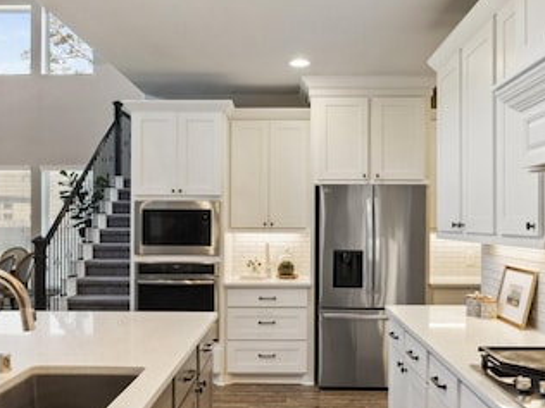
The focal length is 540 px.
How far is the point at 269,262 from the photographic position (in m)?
5.32

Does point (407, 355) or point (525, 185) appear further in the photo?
point (407, 355)

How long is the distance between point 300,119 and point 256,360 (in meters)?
2.27

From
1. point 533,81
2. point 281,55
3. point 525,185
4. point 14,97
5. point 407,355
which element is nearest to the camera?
point 533,81

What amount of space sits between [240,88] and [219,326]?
241 centimetres

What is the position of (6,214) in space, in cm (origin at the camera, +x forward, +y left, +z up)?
(865, 419, -17)

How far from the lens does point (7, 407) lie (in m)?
1.77

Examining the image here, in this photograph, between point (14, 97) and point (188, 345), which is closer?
point (188, 345)

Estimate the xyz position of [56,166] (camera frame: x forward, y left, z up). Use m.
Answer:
(8.44, 3.32, 0.57)

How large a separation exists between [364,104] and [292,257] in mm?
1608

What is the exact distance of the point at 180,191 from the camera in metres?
4.95

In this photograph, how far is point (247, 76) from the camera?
5.12m

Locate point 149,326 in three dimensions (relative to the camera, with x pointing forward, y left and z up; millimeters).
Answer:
(2635, 598, -598)

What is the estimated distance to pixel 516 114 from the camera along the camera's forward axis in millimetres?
2325

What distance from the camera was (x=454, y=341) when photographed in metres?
2.42

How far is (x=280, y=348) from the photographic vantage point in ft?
15.9

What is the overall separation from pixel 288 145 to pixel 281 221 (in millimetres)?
720

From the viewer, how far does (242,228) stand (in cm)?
512

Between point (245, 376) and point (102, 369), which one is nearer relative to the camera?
point (102, 369)

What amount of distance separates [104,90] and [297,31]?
214 inches

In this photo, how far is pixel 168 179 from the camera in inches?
195

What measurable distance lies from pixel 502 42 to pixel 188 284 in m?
3.31

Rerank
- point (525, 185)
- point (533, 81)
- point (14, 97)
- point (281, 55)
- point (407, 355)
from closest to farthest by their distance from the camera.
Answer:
point (533, 81)
point (525, 185)
point (407, 355)
point (281, 55)
point (14, 97)
